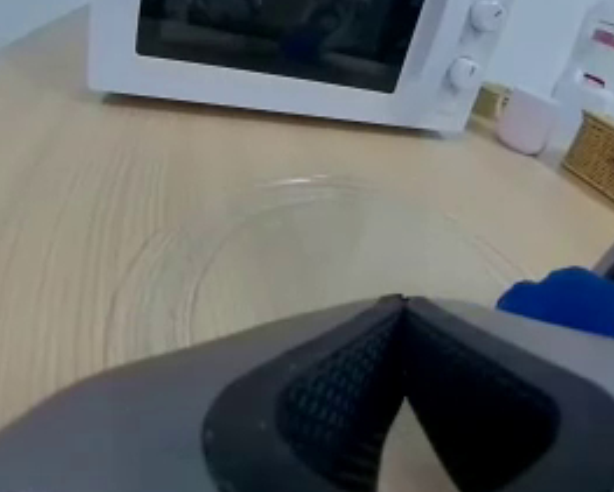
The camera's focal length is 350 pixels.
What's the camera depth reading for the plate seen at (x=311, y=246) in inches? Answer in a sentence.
The depth is 9.3 in.
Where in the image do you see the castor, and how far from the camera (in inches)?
There isn't a castor in this view.
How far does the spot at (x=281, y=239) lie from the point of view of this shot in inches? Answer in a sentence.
I'd say 9.3 in.
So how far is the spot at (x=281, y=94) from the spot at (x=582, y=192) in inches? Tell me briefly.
Around 16.6 in, point to point.
